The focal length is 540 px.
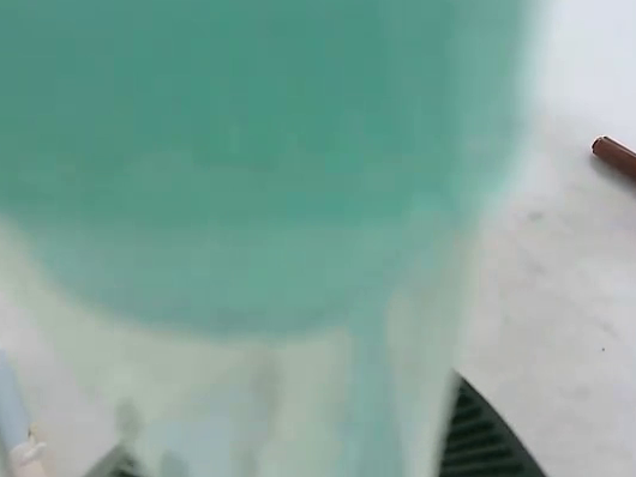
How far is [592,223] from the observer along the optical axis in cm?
28.5

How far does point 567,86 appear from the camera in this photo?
1.171 feet

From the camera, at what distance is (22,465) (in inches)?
8.78

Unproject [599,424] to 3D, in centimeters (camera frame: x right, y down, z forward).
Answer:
(11.3, 7.5, 22.0)

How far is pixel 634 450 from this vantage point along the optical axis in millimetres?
212

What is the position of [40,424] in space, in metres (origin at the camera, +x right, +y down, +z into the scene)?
(-0.110, 0.074, 0.211)

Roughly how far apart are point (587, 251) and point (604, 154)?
0.07 m

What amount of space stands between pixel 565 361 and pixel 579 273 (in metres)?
0.05

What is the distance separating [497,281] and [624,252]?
71 millimetres

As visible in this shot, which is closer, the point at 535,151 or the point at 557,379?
the point at 557,379

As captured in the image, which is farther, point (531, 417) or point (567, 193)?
point (567, 193)

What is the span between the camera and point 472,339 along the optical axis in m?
0.22

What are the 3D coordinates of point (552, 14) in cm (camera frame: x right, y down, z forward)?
(17.4, -16.6, 41.1)

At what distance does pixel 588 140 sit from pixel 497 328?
14.6cm

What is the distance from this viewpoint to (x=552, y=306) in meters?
0.26

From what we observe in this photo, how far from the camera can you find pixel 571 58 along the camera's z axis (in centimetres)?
37.6

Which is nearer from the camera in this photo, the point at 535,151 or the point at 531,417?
the point at 531,417

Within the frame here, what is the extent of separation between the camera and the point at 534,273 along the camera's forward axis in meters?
0.27

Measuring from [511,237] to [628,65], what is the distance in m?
0.18

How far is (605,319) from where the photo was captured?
0.25 m

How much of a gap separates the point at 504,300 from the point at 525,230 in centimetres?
4.6
